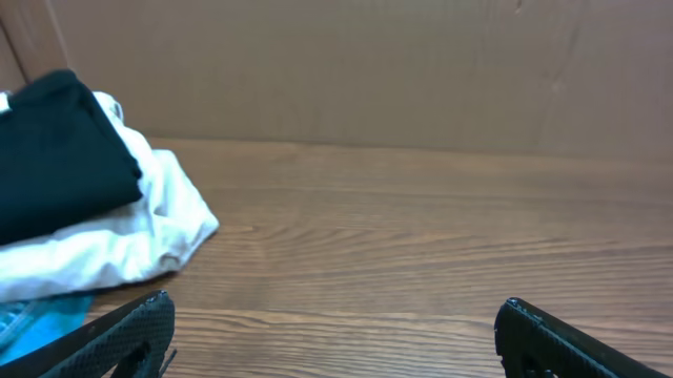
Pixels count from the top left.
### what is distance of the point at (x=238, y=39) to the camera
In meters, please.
around 0.536 meters

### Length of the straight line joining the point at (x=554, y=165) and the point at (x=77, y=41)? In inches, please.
around 32.5 inches

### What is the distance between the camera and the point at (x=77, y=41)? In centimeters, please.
around 54.4 centimeters

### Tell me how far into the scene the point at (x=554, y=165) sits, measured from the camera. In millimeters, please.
around 596 millimeters

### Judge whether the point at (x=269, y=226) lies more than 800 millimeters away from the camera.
no

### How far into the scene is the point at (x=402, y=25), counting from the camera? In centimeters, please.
around 52.1 centimeters

